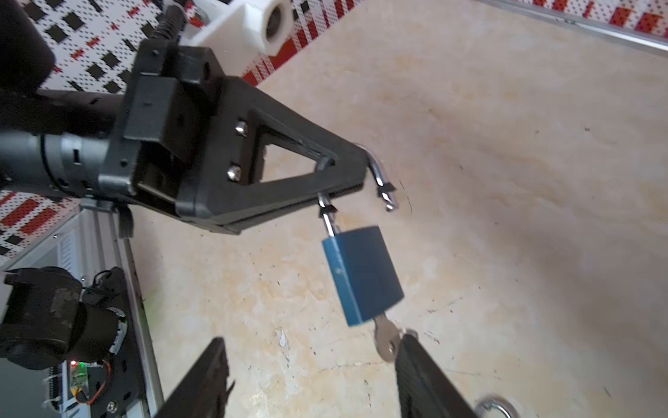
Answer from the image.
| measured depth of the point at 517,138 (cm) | 39 |
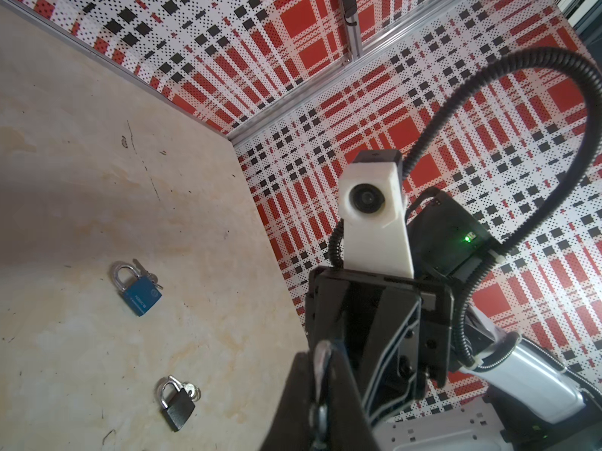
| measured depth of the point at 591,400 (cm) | 29 |
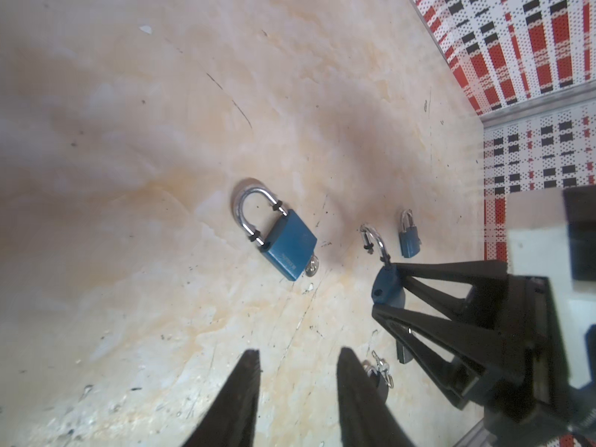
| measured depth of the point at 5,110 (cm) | 12 |
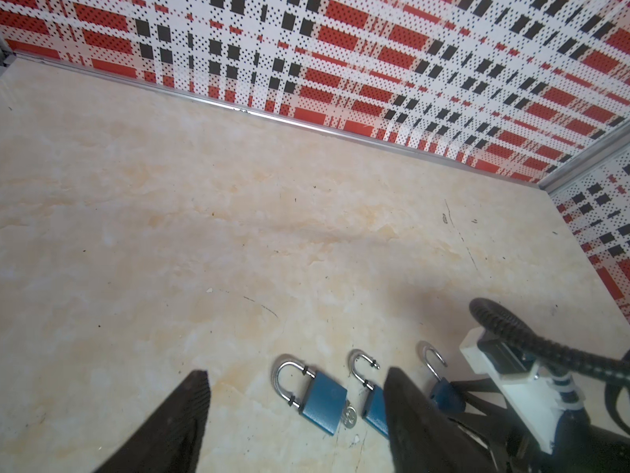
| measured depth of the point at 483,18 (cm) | 44 |
